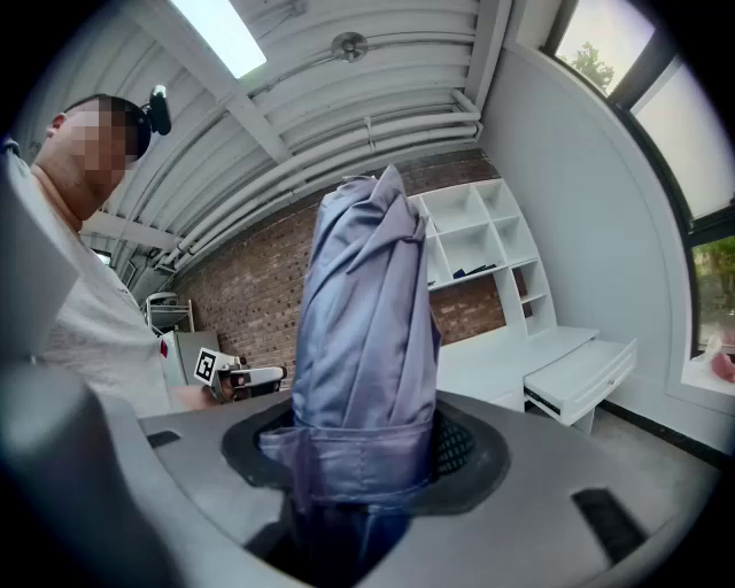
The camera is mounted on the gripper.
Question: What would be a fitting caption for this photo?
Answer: Gripper view in a brick-walled room

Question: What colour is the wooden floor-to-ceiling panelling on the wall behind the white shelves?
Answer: The wall behind the shelves is brown brick, not wooden panelling.

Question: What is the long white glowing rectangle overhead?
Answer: A ceiling light

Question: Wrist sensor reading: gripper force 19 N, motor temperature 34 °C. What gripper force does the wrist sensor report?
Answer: The wrist sensor reports a gripper force of 19 N.

Question: In this picture, how far from the camera is point [484, 332], in feet?
Answer: Its depth is about 4.0ft.

